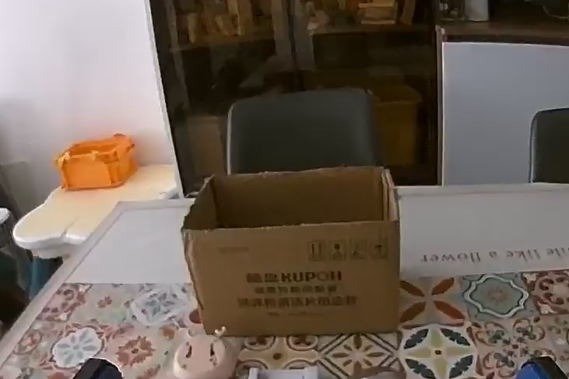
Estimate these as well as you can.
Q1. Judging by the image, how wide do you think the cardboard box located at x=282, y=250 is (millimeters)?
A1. Around 229 mm across.

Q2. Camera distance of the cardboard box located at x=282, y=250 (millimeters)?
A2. About 499 mm from the camera.

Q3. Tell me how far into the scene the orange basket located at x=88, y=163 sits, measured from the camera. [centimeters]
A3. 168.0 cm.

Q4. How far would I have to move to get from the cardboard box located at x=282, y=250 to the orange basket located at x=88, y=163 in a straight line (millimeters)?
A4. Approximately 1475 mm.

